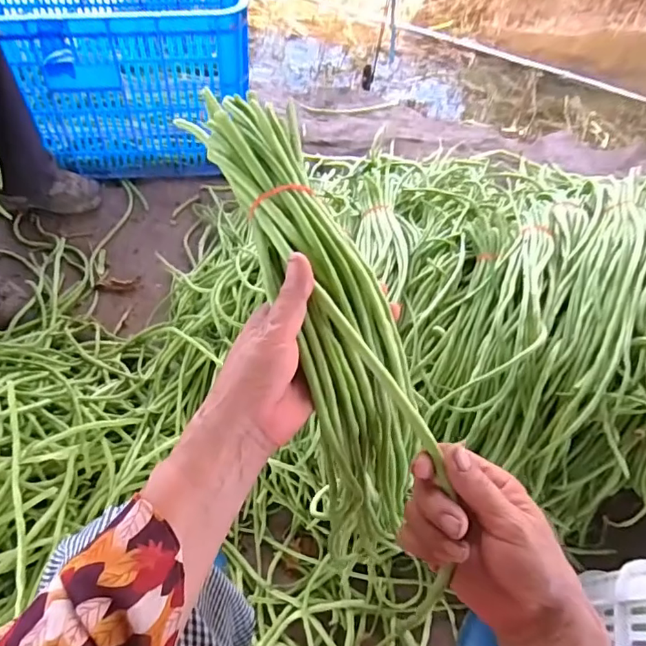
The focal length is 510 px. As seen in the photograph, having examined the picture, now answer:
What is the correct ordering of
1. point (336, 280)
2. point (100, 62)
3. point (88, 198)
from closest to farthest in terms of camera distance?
1. point (336, 280)
2. point (100, 62)
3. point (88, 198)

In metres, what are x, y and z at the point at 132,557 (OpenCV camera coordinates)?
(-0.104, 0.128, 0.252)

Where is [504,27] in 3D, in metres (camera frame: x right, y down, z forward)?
(0.756, -1.245, 2.446)

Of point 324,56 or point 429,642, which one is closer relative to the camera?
point 429,642

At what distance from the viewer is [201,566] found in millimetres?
277

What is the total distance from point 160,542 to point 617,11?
2.83 metres

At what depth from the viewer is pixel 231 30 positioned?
916 mm

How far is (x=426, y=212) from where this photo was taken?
89.7 centimetres

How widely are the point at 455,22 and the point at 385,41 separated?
0.34 meters

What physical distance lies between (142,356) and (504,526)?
2.227 ft

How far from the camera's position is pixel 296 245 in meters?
0.35

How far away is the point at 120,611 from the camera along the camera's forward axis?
24.0cm

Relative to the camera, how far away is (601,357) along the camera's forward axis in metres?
0.65

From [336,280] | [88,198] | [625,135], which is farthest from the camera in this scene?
[625,135]

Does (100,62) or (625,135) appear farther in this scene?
(625,135)

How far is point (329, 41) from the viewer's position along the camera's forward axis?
2.38m

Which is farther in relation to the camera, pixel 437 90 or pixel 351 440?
pixel 437 90

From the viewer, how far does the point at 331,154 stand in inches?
47.60

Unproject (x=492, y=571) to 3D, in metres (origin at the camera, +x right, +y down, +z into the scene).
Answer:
(0.099, 0.149, 0.297)

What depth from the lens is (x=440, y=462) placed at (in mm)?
311

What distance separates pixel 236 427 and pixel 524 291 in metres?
0.49

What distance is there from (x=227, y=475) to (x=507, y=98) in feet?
7.28

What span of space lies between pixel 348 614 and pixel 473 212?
0.63 m
